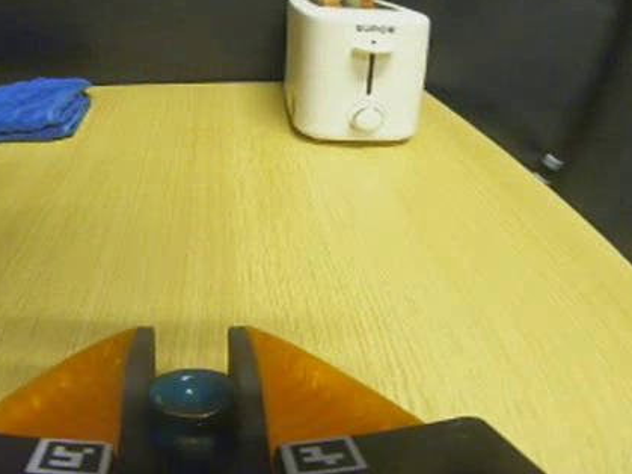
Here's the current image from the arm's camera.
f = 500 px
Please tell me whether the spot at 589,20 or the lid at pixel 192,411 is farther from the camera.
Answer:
spot at 589,20
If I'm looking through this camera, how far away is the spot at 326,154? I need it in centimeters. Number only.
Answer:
48.1
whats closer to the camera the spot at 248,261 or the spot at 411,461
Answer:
spot at 411,461
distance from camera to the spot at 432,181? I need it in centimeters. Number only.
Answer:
44.4
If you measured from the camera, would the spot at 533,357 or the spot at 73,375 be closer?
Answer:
spot at 73,375
